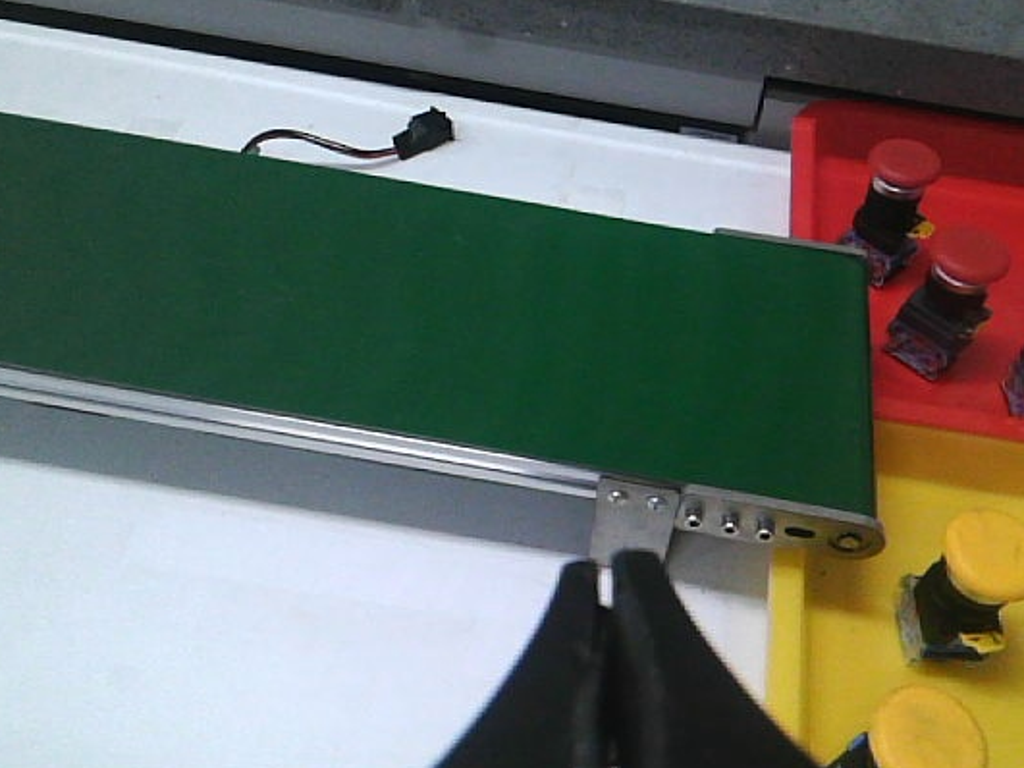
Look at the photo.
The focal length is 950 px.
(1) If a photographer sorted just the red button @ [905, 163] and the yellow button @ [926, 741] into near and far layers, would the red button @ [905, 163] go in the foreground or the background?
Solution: the background
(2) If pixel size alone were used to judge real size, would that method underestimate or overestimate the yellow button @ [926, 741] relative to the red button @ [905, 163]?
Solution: overestimate
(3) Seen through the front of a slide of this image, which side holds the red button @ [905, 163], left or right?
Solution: right
